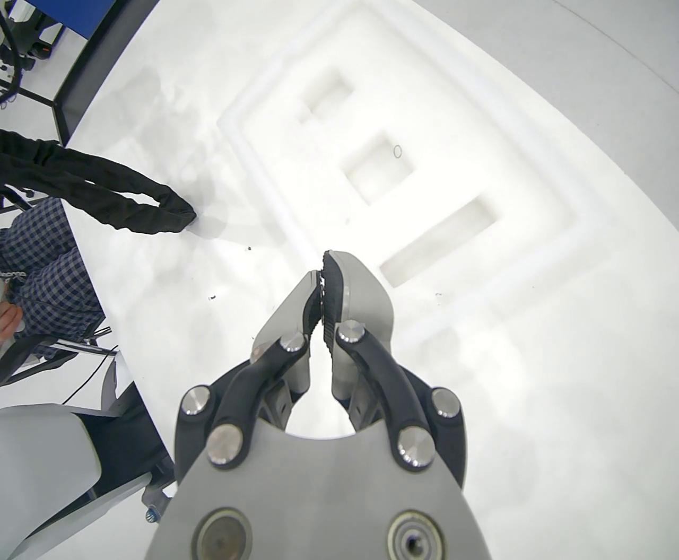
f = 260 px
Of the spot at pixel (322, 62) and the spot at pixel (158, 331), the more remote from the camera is the spot at pixel (158, 331).
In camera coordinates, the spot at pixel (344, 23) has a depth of 225 millimeters.
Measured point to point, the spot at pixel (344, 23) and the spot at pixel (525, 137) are 193 millimeters apart.
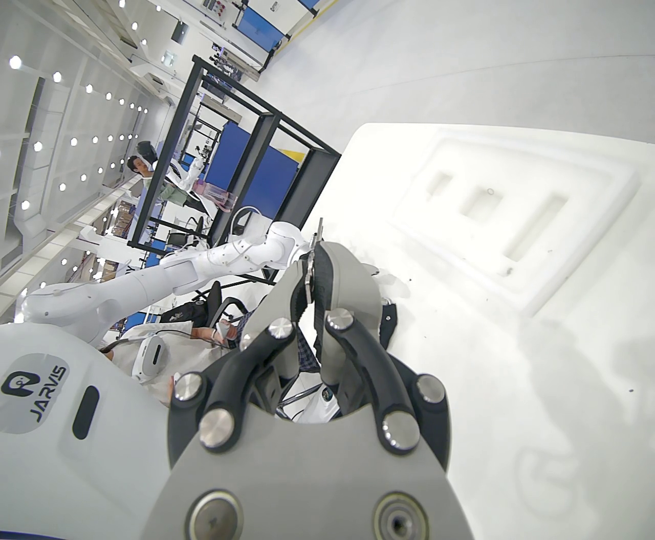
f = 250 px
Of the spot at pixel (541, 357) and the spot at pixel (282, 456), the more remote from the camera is the spot at pixel (541, 357).
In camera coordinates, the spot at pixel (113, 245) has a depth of 5031 millimeters.
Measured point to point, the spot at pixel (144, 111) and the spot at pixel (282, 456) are 7456 millimeters apart.
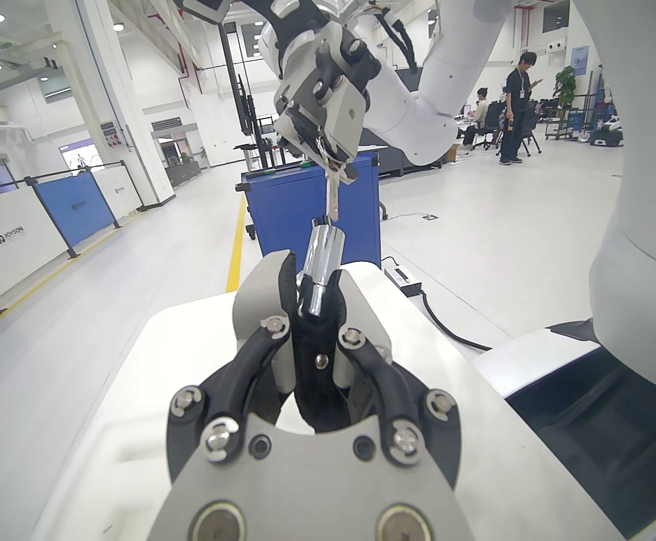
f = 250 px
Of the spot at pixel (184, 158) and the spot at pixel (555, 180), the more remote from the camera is the spot at pixel (184, 158).
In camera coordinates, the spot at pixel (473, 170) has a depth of 3866 millimeters.
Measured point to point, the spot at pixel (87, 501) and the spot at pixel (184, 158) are 7817 millimeters apart.
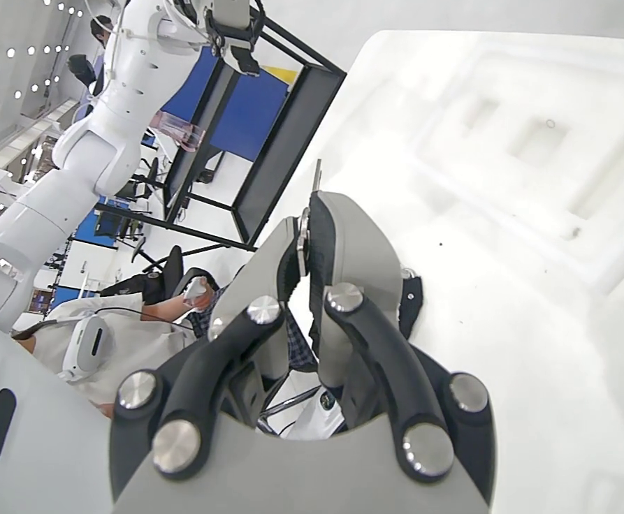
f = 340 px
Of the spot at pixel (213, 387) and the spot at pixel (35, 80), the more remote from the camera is the spot at pixel (35, 80).
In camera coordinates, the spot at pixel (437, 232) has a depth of 469 millimeters.
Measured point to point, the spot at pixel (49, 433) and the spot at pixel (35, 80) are 7201 millimeters apart.
